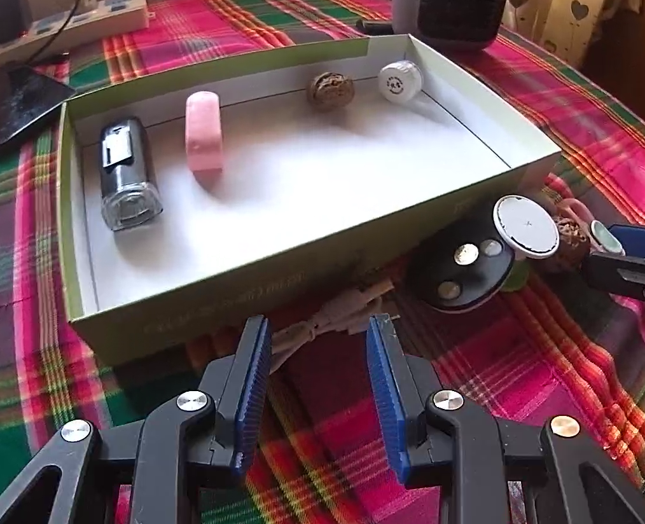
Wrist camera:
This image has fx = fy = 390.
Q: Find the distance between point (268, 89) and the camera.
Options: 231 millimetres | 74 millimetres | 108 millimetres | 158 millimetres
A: 231 millimetres
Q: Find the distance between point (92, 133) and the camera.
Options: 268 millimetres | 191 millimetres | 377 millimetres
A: 191 millimetres
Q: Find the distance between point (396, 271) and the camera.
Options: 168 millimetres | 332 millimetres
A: 168 millimetres
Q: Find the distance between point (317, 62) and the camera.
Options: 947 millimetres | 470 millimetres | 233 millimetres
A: 233 millimetres
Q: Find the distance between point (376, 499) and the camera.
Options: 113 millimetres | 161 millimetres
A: 113 millimetres
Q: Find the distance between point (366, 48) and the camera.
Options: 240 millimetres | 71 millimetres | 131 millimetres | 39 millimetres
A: 240 millimetres
